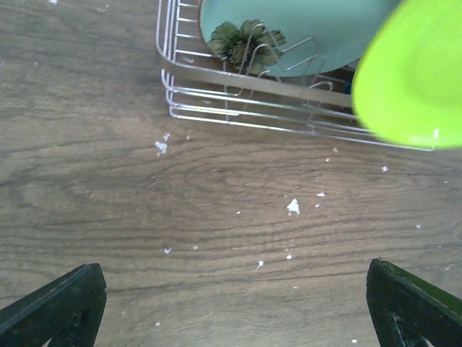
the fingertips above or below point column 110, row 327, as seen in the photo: Above.
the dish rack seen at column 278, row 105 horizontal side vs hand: Right.
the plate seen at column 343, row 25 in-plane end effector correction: Right 12.1 centimetres, up 9.2 centimetres.
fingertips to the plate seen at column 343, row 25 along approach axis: 27.9 centimetres.
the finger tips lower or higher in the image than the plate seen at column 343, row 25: Lower.
